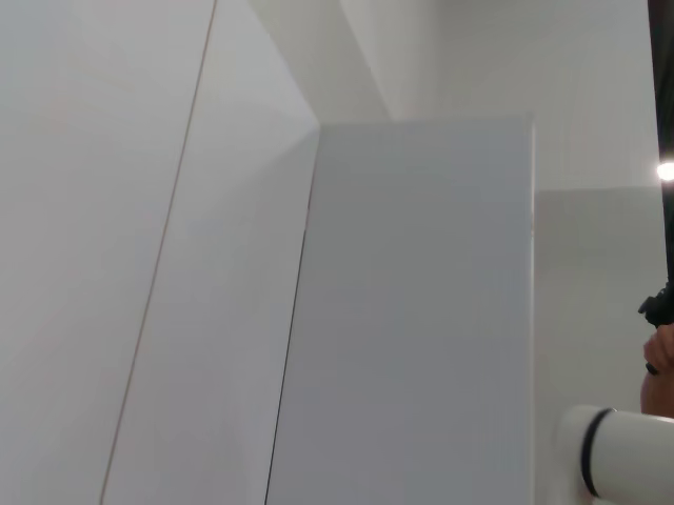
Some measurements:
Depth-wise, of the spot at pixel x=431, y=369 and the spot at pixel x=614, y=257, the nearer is the spot at pixel x=431, y=369.
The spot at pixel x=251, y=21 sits 1.032m from the camera.
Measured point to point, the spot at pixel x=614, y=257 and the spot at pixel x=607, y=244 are 0.053m apart.
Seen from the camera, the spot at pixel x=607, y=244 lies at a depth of 2.226m.
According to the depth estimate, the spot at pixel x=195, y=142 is 0.850m from the camera.
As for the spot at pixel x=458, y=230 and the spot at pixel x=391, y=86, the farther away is the spot at pixel x=391, y=86.
